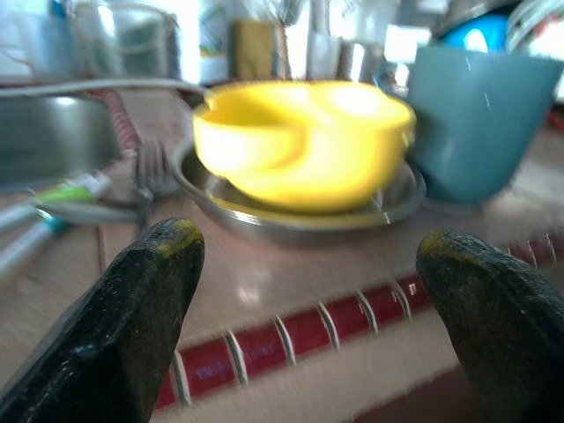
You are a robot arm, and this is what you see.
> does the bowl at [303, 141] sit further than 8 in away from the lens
no
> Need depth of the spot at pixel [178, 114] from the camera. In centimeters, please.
39.5
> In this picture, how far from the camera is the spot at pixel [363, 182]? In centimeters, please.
17.4
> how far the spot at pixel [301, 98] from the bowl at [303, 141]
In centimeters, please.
11.1
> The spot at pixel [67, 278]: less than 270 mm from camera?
yes
